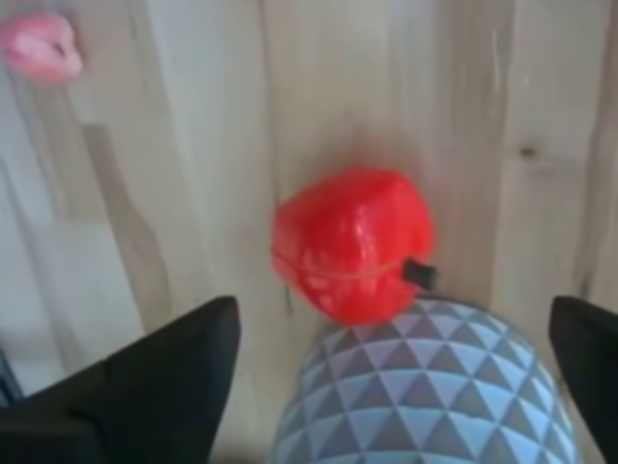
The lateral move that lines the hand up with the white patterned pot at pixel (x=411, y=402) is 0.5 centimetres to the right.
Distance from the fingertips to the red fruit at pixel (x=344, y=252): 5.7 centimetres.
